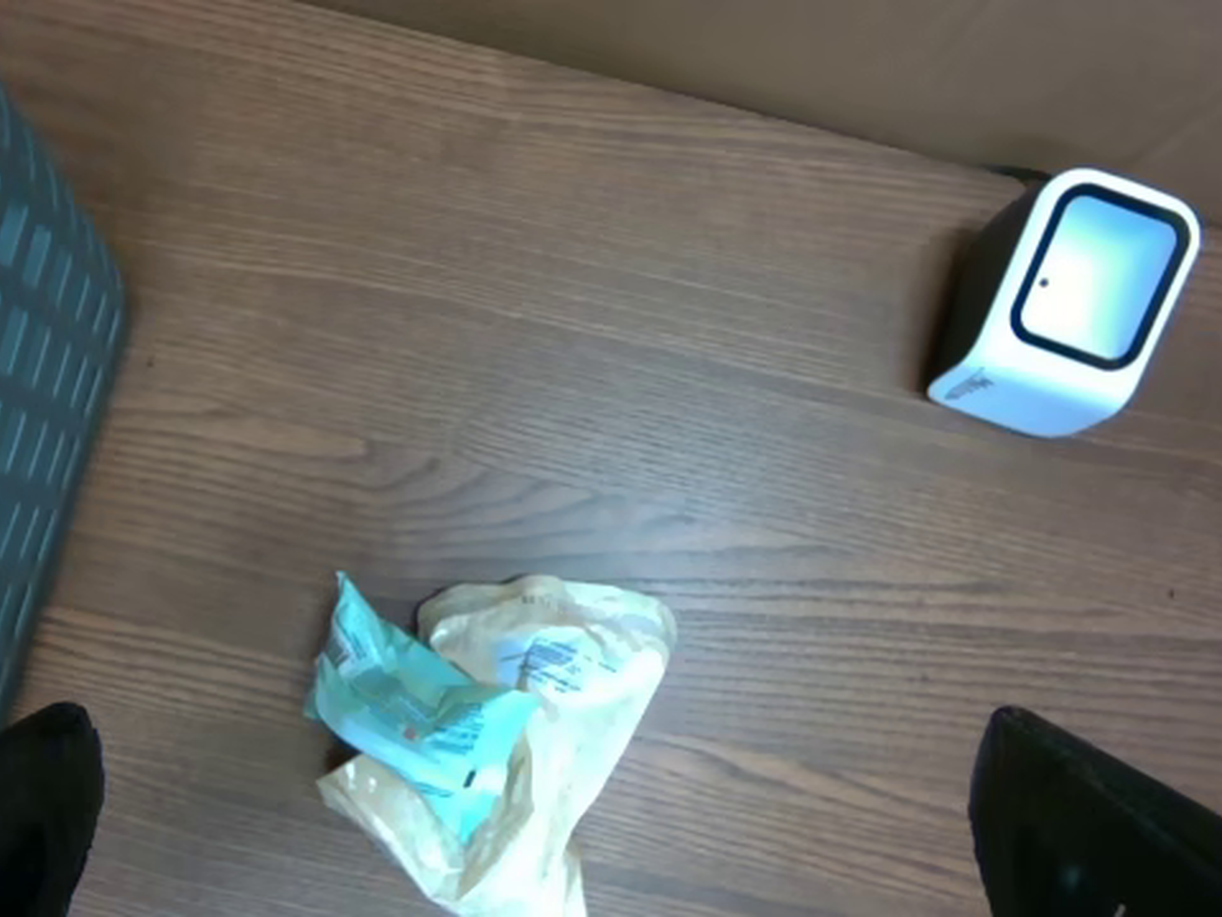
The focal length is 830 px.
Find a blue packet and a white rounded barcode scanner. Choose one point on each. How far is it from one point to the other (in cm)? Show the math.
Blue packet: at (439, 724), depth ≈ 37.1 cm
White rounded barcode scanner: at (1078, 263), depth ≈ 42.3 cm
Gap across the image ≈ 39.2 cm
Depth gap = 42.3 - 37.1 = 5.2 cm
Distance = √(gap across the image² + depth gap²) = √(39.2² + 5.2²) = 39.5 cm
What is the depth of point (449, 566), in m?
0.45
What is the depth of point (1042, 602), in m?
0.47
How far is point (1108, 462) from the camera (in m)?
0.49
